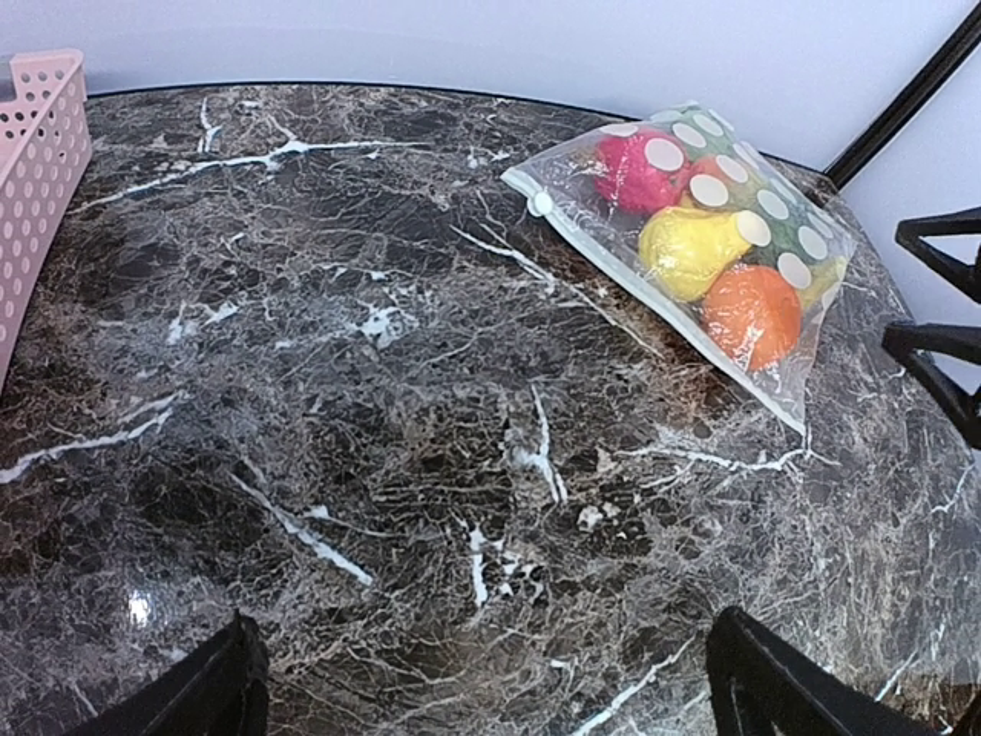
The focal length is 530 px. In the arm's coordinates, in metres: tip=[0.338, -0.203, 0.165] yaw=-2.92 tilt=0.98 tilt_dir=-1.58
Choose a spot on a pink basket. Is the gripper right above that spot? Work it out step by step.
Pink basket: at (46, 146)
Going straight down, the gripper lands at: (384, 644)
Gap right in the picture ≈ -0.237 m
Gap up in the picture ≈ 0.222 m
Picture right, in the arm's axes = (cos(yaw), sin(yaw)) = (cos(-2.92), sin(-2.92)) = (-0.976, -0.220)
Picture up, in the arm's axes = (-sin(yaw), cos(yaw)) = (0.220, -0.976)
Move = gap right × picture right + gap up × picture up = -0.237 × (-0.976, -0.220) + 0.222 × (0.220, -0.976) = (0.280, -0.165) m
New position = tip + move = (0.338, -0.203) + (0.280, -0.165) = (0.618, -0.368) m
Length of the move = √(0.280² + (-0.165)²) = 0.325 m
Lined up (within 0.02 m)? 0.325 ≥ 0.02, so no
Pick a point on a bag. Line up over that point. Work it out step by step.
Bag: at (676, 207)
Going straight down, the gripper lands at: (384, 644)
Gap right in the picture ≈ 0.172 m
Gap up in the picture ≈ 0.269 m
Picture right, in the arm's axes = (cos(yaw), sin(yaw)) = (cos(-2.92), sin(-2.92)) = (-0.976, -0.220)
Picture up, in the arm's axes = (-sin(yaw), cos(yaw)) = (0.220, -0.976)
Move = gap right × picture right + gap up × picture up = 0.172 × (-0.976, -0.220) + 0.269 × (0.220, -0.976) = (-0.109, -0.300) m
New position = tip + move = (0.338, -0.203) + (-0.109, -0.300) = (0.229, -0.503) m
Length of the move = √((-0.109)² + (-0.300)²) = 0.319 m
Lined up already (within 0.02 m)? 0.319 ≥ 0.02, so no
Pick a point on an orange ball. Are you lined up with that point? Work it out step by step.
Orange ball: at (751, 307)
Going straight down, the gripper lands at: (384, 644)
Gap right in the picture ≈ 0.217 m
Gap up in the picture ≈ 0.193 m
Picture right, in the arm's axes = (cos(yaw), sin(yaw)) = (cos(-2.92), sin(-2.92)) = (-0.976, -0.220)
Picture up, in the arm's axes = (-sin(yaw), cos(yaw)) = (0.220, -0.976)
Move = gap right × picture right + gap up × picture up = 0.217 × (-0.976, -0.220) + 0.193 × (0.220, -0.976) = (-0.169, -0.236) m
New position = tip + move = (0.338, -0.203) + (-0.169, -0.236) = (0.169, -0.439) m
Length of the move = √((-0.169)² + (-0.236)²) = 0.290 m
Lined up (within 0.02 m)? 0.290 ≥ 0.02, so no
